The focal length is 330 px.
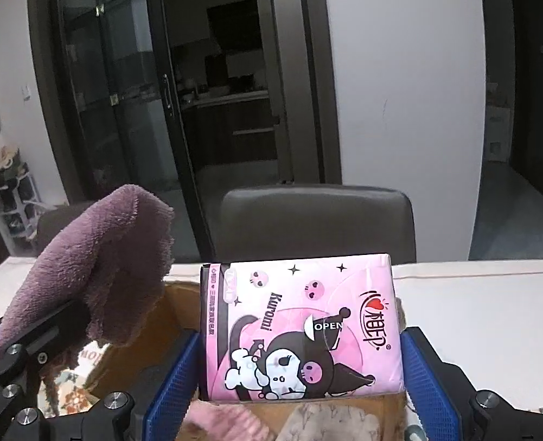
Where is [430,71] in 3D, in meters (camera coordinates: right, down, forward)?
(0.566, -0.559, 1.040)

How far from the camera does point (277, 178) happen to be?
292.4 centimetres

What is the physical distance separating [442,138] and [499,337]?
3.273 ft

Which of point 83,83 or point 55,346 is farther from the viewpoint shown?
point 83,83

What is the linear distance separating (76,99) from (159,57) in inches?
24.49

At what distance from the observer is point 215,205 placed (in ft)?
8.631

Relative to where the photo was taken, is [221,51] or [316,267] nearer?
[316,267]

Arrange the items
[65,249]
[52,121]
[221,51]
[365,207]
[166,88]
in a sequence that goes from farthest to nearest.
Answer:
[221,51] > [52,121] > [166,88] > [365,207] > [65,249]

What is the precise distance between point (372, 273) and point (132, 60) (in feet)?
5.486

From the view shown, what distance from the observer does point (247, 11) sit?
112.58 inches

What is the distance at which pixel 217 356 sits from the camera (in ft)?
0.356

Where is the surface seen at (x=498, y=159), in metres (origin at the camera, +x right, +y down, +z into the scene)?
(2.284, -0.670, 2.804)

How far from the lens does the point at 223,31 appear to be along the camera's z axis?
119.63 inches

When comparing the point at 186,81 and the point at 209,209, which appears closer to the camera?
the point at 209,209

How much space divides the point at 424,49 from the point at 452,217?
0.712m

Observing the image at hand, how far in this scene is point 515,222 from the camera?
6.026 feet

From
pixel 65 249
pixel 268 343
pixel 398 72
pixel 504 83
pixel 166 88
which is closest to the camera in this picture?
pixel 268 343

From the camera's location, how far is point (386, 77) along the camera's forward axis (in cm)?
109.8

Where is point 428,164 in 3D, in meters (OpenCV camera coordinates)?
(0.616, -0.229, 1.207)

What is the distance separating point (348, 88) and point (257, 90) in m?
2.250

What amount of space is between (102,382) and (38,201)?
203.1 centimetres

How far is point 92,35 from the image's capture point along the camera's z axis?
4.463 ft

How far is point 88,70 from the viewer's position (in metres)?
1.461
